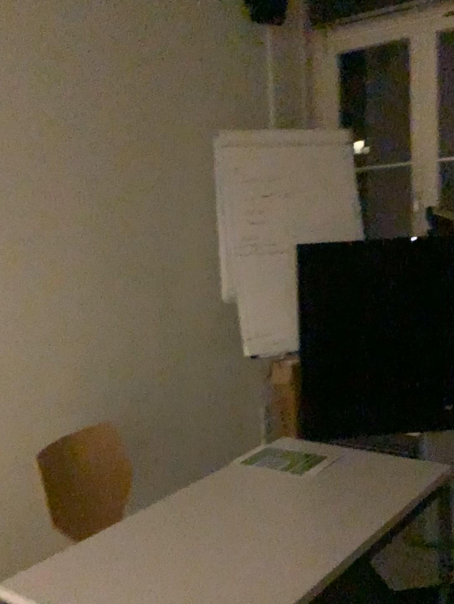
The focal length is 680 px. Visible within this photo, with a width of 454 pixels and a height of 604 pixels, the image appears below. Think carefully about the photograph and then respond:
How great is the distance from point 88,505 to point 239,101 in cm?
241

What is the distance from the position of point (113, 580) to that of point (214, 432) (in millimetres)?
2151

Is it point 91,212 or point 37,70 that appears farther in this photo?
point 91,212

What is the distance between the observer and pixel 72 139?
2.73 m

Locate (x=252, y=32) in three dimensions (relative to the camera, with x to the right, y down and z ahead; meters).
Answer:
(0.14, -1.50, 3.82)

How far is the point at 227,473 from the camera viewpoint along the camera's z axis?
2.08m

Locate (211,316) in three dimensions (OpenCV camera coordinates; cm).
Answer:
(-8, 7, 356)

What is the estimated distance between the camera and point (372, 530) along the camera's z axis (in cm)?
161

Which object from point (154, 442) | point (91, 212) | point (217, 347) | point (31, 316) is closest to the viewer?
point (31, 316)

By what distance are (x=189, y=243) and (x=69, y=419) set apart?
112cm

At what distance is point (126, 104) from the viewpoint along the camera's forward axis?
9.80 feet

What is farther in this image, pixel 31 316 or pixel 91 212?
pixel 91 212

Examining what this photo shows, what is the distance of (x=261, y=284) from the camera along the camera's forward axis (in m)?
3.16

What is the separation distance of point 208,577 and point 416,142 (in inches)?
129

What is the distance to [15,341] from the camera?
2.51 m

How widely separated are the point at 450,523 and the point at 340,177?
172 centimetres

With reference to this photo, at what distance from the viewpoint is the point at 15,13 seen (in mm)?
2489

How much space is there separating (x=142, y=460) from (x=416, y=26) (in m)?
2.93

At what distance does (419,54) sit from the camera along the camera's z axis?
404cm

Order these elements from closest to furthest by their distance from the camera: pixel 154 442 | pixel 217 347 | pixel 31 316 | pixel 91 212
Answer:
pixel 31 316
pixel 91 212
pixel 154 442
pixel 217 347

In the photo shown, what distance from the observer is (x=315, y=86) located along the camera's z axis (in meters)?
4.33

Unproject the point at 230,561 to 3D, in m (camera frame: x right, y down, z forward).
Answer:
(0.01, 0.58, 1.50)
